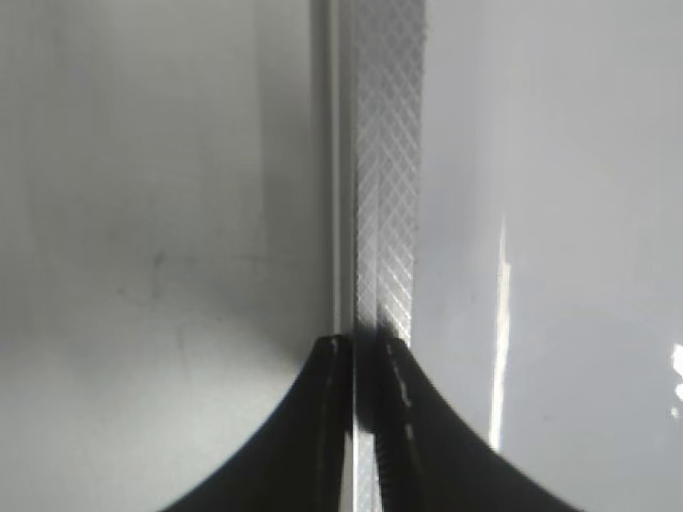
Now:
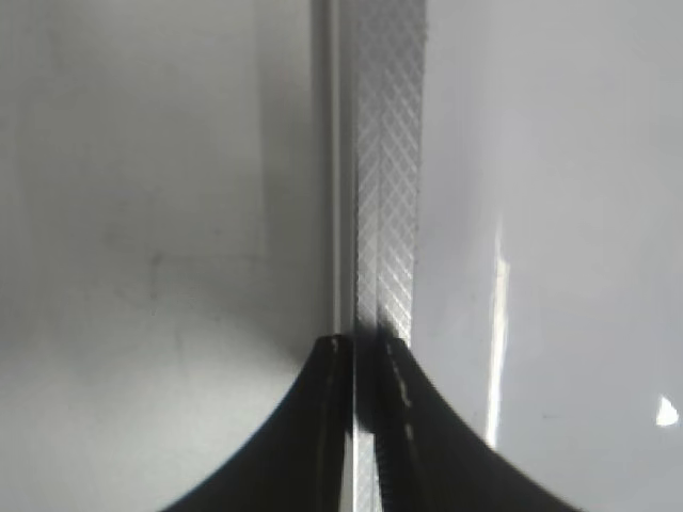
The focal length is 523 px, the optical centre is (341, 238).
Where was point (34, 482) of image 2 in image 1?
[36, 483]
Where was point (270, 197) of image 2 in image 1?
[270, 198]
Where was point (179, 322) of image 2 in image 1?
[180, 323]
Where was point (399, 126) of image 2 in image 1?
[399, 126]
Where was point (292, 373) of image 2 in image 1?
[293, 373]
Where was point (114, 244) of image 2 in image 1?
[114, 245]
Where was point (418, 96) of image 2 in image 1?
[417, 96]
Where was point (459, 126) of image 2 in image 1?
[460, 126]
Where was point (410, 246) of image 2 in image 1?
[409, 246]
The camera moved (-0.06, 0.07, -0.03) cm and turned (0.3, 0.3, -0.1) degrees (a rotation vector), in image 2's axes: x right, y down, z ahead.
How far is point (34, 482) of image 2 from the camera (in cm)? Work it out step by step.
Same point in image 1: (36, 483)
Lens distortion: small
Without the rotation = (36, 483) rotated by (-0.3, -0.3, 0.1) degrees = (31, 487)
Parallax in y = 487 - 482 = 5 px, too small to triangulate
Estimated depth: about 12.0 cm
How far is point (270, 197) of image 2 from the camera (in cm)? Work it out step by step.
Same point in image 1: (270, 198)
Lens distortion: small
Without the rotation = (270, 198) rotated by (-0.3, -0.3, 0.1) degrees = (267, 201)
Parallax in y = 201 - 197 = 4 px, too small to triangulate
Estimated depth: about 11.8 cm
